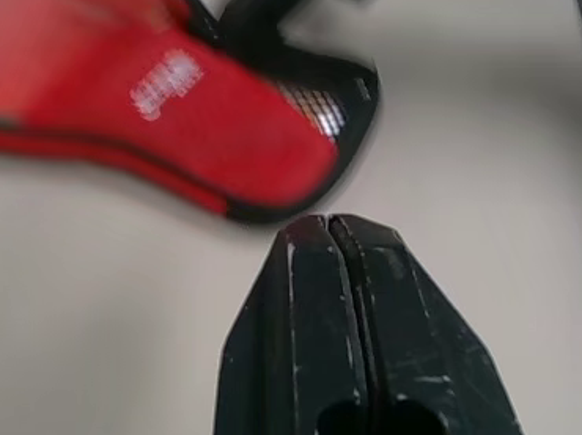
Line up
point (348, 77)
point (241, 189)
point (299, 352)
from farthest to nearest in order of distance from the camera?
point (348, 77) > point (241, 189) > point (299, 352)

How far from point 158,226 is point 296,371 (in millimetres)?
181

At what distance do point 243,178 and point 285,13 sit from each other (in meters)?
0.10

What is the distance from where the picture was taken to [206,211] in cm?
24.5

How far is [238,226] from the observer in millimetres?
242

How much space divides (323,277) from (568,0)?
0.39 meters

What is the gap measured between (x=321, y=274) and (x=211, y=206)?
16.8 centimetres

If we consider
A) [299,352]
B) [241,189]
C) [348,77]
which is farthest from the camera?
[348,77]

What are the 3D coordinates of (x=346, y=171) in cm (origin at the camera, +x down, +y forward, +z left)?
(-1.9, 26.1, -2.3)

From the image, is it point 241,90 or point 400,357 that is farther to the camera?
point 241,90

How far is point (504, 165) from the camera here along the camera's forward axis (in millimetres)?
283

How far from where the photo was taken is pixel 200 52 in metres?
0.28

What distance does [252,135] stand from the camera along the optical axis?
251mm

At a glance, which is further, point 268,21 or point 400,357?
point 268,21

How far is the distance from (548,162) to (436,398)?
25.3 cm

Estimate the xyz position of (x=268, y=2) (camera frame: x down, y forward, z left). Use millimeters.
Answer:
(-101, 285, 11)

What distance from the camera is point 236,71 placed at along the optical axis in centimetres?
27.1

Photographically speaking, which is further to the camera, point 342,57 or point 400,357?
point 342,57

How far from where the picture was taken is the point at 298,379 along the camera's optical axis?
6.2cm

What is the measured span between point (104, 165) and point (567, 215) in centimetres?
19.5

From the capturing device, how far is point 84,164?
0.829ft

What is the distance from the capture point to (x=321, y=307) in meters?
0.07

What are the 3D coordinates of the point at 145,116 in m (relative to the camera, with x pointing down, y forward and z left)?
(-0.041, 0.251, 0.059)
